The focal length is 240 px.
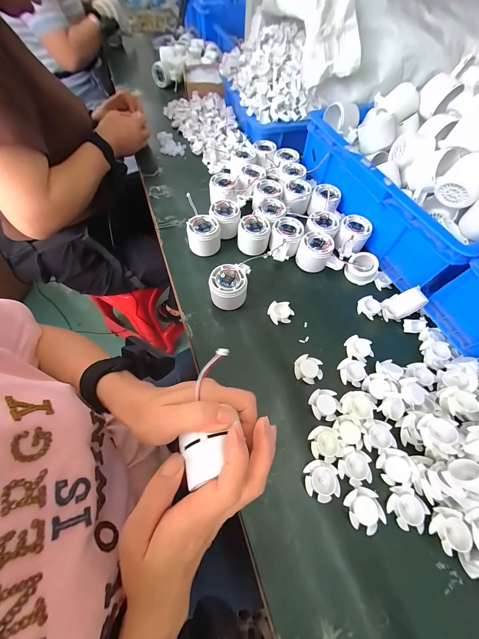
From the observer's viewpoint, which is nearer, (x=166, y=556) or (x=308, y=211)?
(x=166, y=556)

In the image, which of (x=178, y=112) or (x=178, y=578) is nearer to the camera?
(x=178, y=578)

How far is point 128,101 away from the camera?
0.547 metres

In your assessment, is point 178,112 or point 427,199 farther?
point 178,112

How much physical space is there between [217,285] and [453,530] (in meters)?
0.396

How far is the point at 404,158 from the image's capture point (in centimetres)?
41.4

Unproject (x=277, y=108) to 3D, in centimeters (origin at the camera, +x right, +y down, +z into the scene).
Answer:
(8.9, -48.8, 55.5)

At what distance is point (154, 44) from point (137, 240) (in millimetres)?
840

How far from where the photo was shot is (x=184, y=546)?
6.52 inches

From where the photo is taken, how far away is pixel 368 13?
1.753 feet

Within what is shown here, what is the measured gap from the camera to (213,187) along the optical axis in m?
0.477

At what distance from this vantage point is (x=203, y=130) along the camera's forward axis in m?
0.645

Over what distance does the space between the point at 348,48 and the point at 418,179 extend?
13.96 inches

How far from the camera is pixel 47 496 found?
167 mm

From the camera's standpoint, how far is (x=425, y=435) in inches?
11.00

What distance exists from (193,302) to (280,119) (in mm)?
494

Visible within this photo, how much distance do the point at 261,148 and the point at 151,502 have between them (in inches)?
26.01

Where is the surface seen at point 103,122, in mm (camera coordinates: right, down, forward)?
(-318, -462, 562)

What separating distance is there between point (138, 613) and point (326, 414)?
0.252 metres

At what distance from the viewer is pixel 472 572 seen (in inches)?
9.41

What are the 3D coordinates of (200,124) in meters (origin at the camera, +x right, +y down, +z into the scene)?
(-0.104, -0.523, 0.642)

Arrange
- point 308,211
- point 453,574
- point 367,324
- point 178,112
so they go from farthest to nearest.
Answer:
point 178,112 > point 308,211 > point 367,324 > point 453,574

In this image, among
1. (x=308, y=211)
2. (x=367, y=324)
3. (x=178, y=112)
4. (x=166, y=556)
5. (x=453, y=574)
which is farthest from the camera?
(x=178, y=112)
